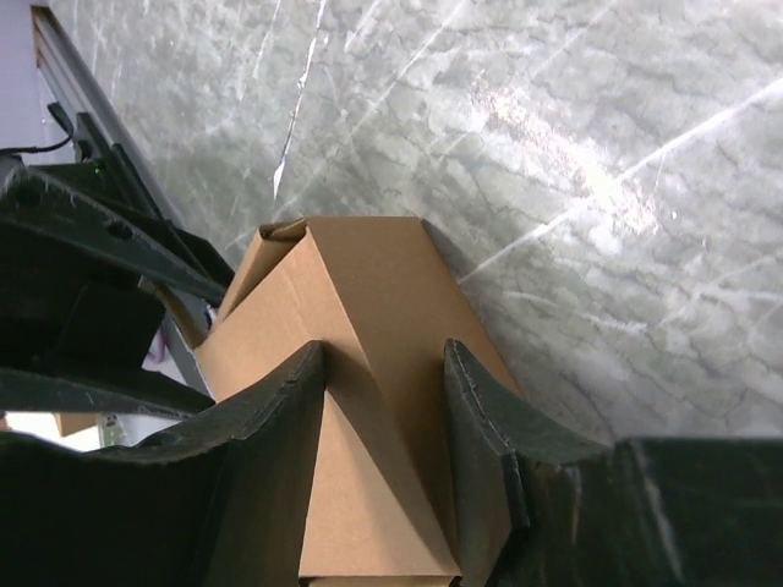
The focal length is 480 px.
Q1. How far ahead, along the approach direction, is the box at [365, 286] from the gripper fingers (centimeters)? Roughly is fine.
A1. Approximately 1 centimeter.

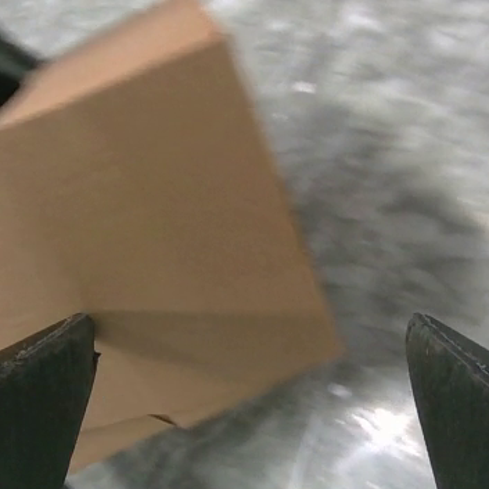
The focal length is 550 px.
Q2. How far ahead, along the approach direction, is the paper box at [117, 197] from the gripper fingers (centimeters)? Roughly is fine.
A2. Approximately 1 centimeter.

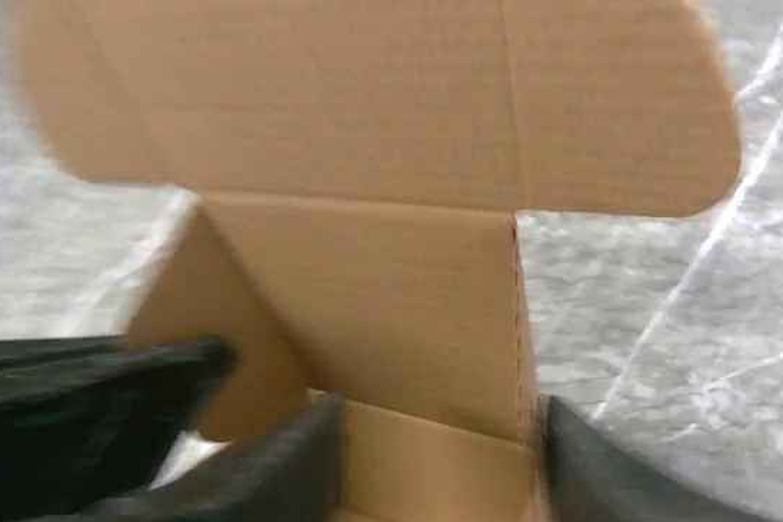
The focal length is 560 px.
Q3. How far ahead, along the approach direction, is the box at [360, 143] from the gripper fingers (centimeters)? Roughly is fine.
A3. Approximately 3 centimeters.

